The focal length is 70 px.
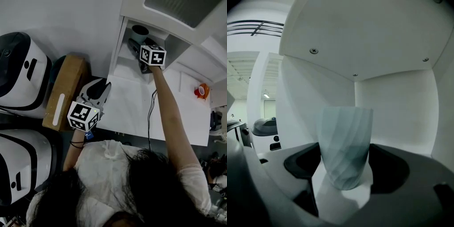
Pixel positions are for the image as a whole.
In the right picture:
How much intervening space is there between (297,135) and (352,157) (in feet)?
0.34

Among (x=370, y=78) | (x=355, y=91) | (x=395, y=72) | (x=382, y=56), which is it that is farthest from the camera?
(x=355, y=91)

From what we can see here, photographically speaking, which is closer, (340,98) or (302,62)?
(302,62)

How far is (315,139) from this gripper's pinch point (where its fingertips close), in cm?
5.9

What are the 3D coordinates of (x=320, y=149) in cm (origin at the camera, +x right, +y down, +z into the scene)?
(-2.7, 4.8, 8.2)

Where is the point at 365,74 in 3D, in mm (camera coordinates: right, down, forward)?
(70, -110, 164)

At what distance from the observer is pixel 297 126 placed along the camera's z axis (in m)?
0.11

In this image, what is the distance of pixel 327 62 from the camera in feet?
0.39

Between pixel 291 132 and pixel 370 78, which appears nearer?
pixel 291 132

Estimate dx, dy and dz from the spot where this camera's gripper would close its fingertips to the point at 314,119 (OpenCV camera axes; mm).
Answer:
(-51, -38, 25)

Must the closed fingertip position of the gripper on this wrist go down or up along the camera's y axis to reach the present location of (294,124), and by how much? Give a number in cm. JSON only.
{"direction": "up", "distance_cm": 3.1}

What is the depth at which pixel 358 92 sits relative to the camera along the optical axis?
218mm

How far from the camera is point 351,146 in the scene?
62 mm

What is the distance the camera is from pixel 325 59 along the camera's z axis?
0.11m

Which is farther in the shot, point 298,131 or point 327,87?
point 327,87

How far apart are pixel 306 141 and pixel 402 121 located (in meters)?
0.23

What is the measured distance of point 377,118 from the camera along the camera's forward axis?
0.18 meters

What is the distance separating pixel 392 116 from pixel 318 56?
22.2 cm

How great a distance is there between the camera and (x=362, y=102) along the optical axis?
213 mm

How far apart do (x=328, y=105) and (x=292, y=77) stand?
9.4 centimetres

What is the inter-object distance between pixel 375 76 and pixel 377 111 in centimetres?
10.7

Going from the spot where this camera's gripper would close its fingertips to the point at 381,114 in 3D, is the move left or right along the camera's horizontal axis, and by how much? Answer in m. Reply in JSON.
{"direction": "right", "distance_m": 0.120}

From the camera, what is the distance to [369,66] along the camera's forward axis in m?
0.13

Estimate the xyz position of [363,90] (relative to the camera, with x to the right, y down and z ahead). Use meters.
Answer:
(0.075, -0.077, 0.206)

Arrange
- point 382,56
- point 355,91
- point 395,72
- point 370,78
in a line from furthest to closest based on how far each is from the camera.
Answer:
point 355,91 → point 370,78 → point 395,72 → point 382,56

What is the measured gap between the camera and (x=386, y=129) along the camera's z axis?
167 millimetres

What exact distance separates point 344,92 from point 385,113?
0.436ft
